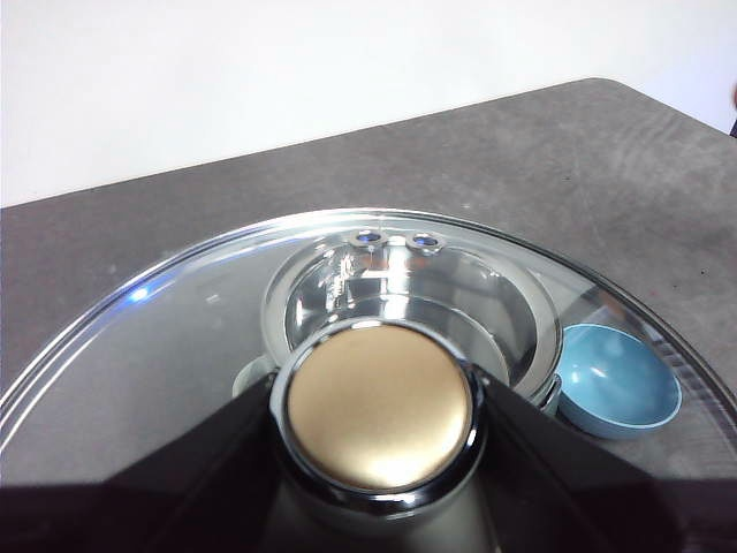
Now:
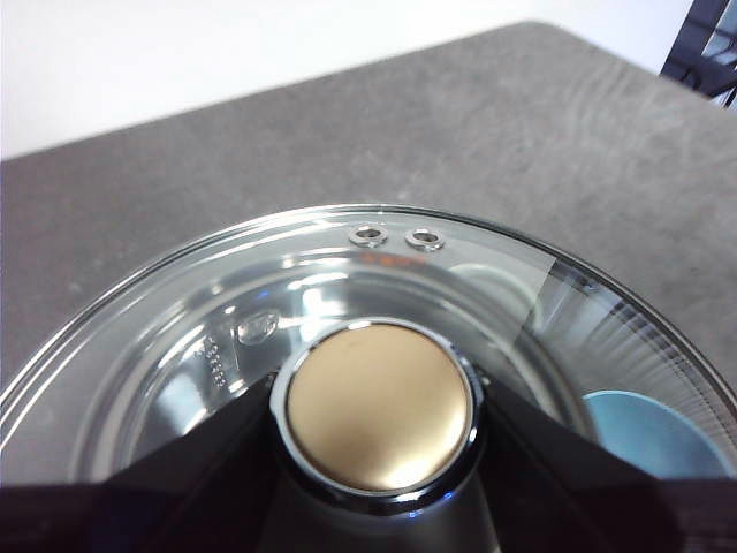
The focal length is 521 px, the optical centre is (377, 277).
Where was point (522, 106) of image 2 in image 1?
[576, 145]
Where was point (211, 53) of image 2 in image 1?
[332, 99]
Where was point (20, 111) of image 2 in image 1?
[201, 135]
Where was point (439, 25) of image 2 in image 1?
[512, 81]
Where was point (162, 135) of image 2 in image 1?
[293, 157]
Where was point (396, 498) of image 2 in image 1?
moved
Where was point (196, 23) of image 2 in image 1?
[324, 78]
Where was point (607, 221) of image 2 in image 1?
[634, 233]
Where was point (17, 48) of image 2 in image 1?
[206, 92]
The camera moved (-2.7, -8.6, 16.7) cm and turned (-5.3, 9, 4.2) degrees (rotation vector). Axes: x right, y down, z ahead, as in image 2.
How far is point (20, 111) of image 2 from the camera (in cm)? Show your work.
In image 1: (201, 135)
Lens distortion: small
Without the rotation = (201, 135) rotated by (5.3, -9, -4.2) degrees = (83, 87)
Disparity in x = 83 - 20 = 63 px
Pixels from centre = 83 - 377 = -294 px
Depth = (focal length * move right - pixels from centre * move ahead) / disparity = (521 * (-2.7) - (-294) * 16.7) / 63 = (-1406.7 - (-4909.8)) / 63 = 3503.1 / 63 = 55.6 cm
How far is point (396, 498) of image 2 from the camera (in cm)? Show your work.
In image 1: it moved, so can't triangulate
Depth by eye: about 8.8 cm
